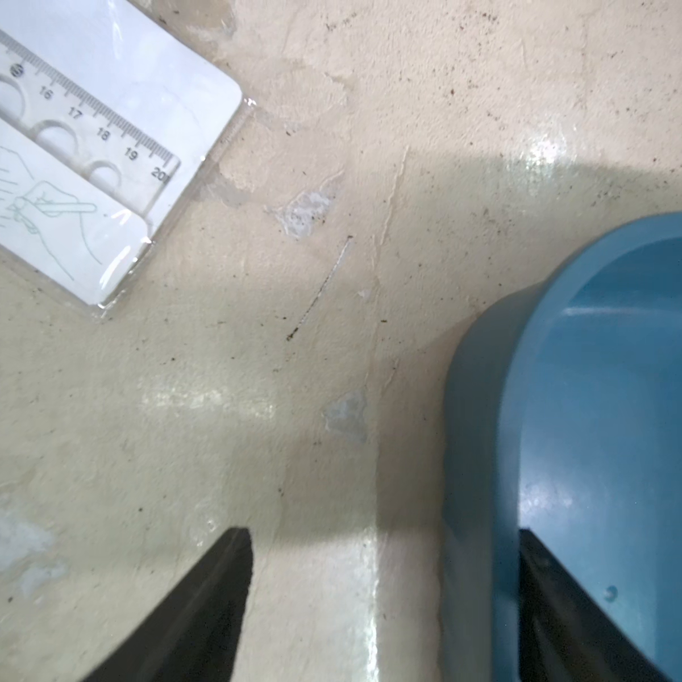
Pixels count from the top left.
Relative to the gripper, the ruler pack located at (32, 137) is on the left.
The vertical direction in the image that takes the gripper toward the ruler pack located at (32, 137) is up.
